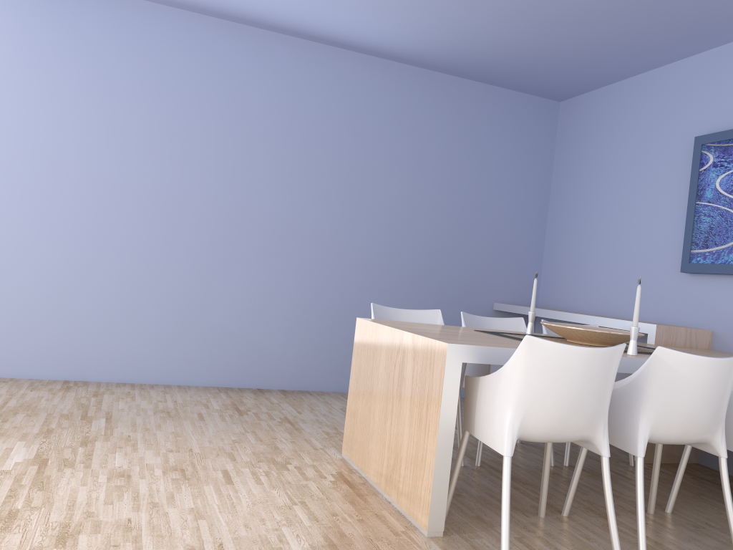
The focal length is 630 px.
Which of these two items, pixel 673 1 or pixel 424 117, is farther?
pixel 424 117

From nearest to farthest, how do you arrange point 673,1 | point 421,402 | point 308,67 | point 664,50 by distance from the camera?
point 421,402 < point 673,1 < point 664,50 < point 308,67

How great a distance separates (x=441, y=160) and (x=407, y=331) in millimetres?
2928

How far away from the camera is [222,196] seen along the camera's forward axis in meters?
4.70

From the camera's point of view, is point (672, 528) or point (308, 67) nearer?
point (672, 528)

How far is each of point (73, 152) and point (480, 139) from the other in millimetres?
3195

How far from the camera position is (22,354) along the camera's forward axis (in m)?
4.27

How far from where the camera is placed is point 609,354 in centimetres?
225

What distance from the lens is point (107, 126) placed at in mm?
4407

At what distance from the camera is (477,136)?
5429 millimetres

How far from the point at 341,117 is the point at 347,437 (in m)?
2.72

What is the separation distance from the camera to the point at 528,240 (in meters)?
5.64

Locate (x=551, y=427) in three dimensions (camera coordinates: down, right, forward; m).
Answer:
(0.54, 0.65, 2.24)

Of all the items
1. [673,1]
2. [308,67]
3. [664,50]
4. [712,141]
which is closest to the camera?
[673,1]

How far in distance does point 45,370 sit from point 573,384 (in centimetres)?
360

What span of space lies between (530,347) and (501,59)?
330cm

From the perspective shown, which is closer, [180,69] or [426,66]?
[180,69]

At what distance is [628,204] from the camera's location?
4791 millimetres

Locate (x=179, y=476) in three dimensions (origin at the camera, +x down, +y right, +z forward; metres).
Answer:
(0.86, -0.80, 2.70)

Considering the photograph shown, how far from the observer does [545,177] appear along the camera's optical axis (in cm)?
569

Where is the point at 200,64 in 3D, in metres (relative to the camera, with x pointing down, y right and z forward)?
(-1.53, -1.20, 4.61)

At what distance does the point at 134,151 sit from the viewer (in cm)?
447

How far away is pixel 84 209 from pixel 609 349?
3.59 metres
